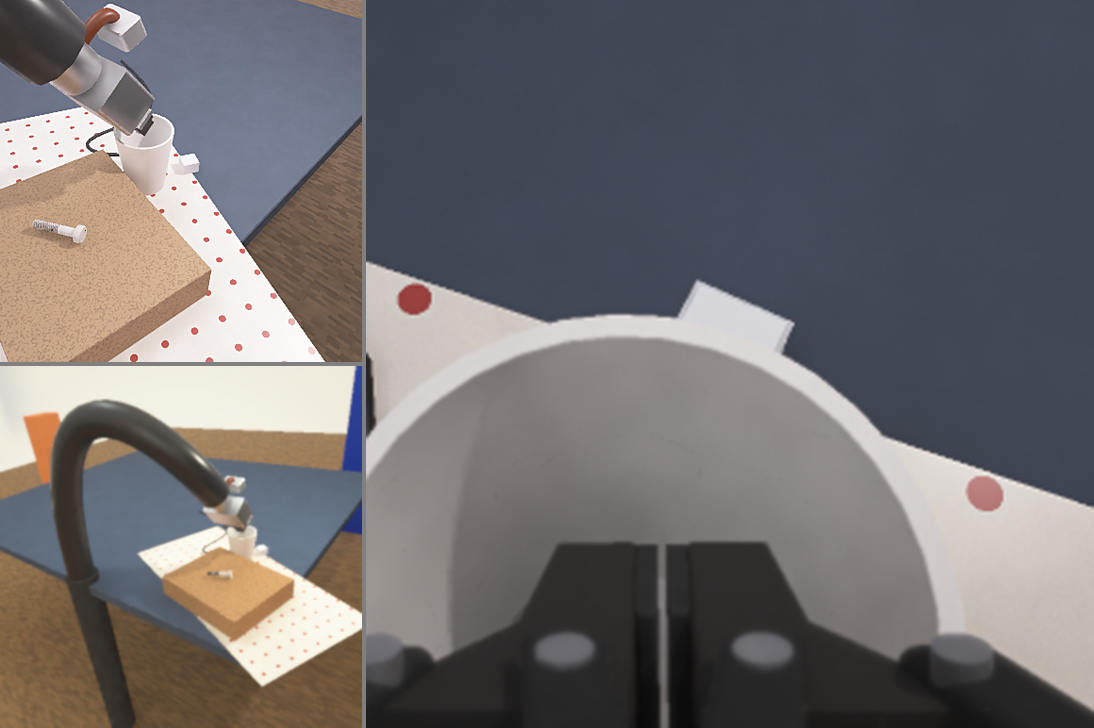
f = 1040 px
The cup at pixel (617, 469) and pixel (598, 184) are 10.1 cm apart.
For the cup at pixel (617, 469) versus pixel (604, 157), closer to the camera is the cup at pixel (617, 469).
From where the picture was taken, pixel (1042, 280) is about 25.3 cm away.
